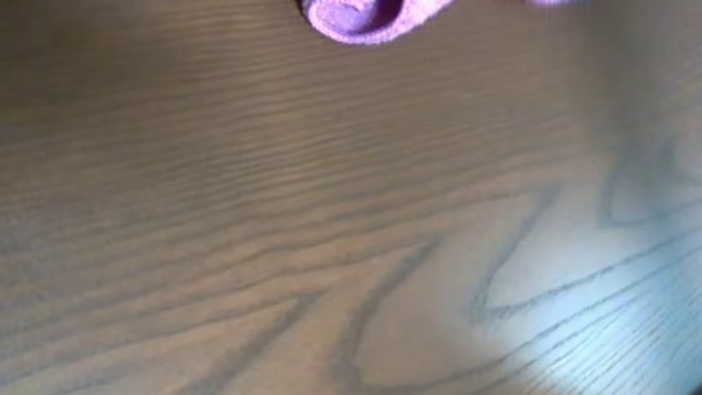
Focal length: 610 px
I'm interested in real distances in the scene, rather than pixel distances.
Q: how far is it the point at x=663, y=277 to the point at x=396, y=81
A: about 27.4 centimetres
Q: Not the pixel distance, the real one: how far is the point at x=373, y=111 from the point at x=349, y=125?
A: about 1.8 centimetres
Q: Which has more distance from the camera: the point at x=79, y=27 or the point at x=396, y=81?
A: the point at x=396, y=81
